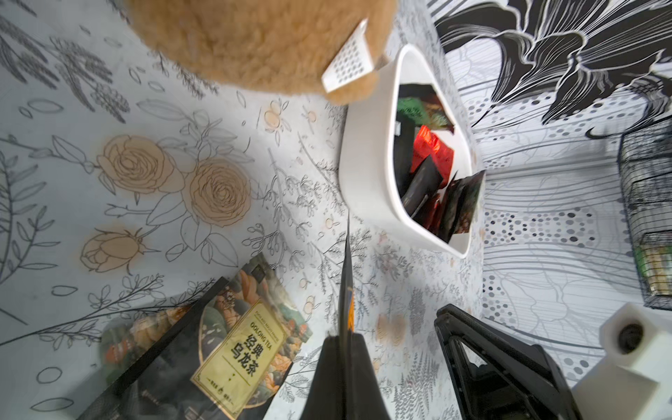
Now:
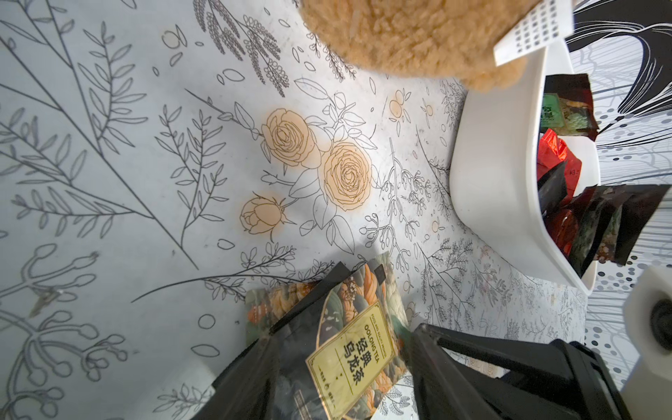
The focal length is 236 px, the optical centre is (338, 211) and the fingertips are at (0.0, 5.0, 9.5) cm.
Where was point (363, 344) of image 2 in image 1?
[252, 340]
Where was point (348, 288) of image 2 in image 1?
[225, 298]
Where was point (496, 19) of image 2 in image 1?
[315, 54]
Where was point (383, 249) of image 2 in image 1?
[272, 254]
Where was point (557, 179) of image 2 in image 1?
[427, 169]
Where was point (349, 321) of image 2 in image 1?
[233, 327]
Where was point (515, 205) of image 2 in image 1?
[383, 200]
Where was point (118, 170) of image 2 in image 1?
out of view
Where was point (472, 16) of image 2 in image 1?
[293, 50]
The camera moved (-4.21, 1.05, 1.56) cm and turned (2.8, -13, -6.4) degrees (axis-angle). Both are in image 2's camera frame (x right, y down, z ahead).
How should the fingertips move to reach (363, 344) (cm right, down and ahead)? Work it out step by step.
In image 1: (252, 340)
Lens distortion: small
Without the rotation = (252, 340) rotated by (-2.8, 13, 6.4) degrees = (294, 340)
Parallax in x = 294 - 363 = -69 px
Pixels from centre = 294 - 338 = -44 px
Depth = (focal length * move right - pixels from centre * move ahead) / parallax = (236 * (-4.21) - (-44) * 1.56) / (-69) = (-993.56 - (-68.64)) / (-69) = -924.92 / (-69) = 13.4 cm
Right of the camera ~ 1.4 cm
Down from the camera ~ 7.1 cm
Offset = (right, down, depth) - fingertips = (1.4, 7.1, 13.4) - (0.0, 5.0, 9.5) = (1.4, 2.1, 3.9) cm
Between the fingers? no
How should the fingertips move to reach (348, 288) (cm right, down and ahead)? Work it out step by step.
In image 1: (225, 298)
Lens distortion: small
Without the rotation = (225, 298) rotated by (-2.8, 13, 6.4) degrees = (275, 294)
Parallax in x = 275 - 348 = -73 px
Pixels from centre = 275 - 338 = -63 px
Depth = (focal length * move right - pixels from centre * move ahead) / parallax = (236 * (-4.21) - (-63) * 1.56) / (-73) = (-993.56 - (-98.28)) / (-73) = -895.28 / (-73) = 12.3 cm
Right of the camera ~ 0.5 cm
Down from the camera ~ 3.7 cm
Offset = (right, down, depth) - fingertips = (0.5, 3.7, 12.3) - (0.0, 5.0, 9.5) = (0.5, -1.3, 2.8) cm
Between the fingers? no
